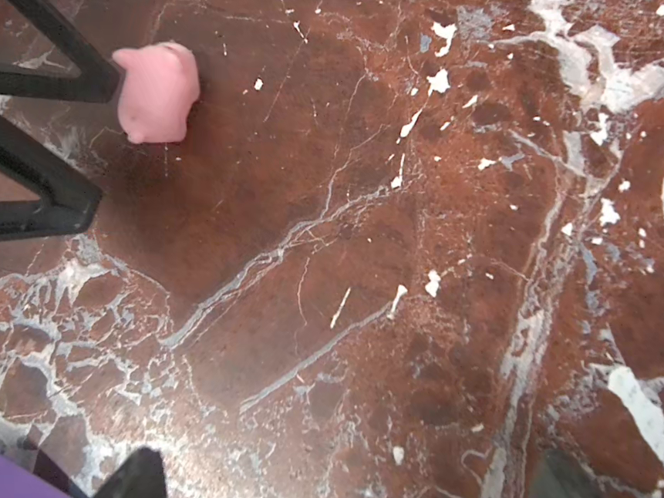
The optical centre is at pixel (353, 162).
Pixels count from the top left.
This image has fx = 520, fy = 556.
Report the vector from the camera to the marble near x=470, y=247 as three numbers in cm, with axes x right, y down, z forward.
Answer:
4.9, 2.5, 19.6
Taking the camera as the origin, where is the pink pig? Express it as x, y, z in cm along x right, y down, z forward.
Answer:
-7.8, -3.7, 22.7
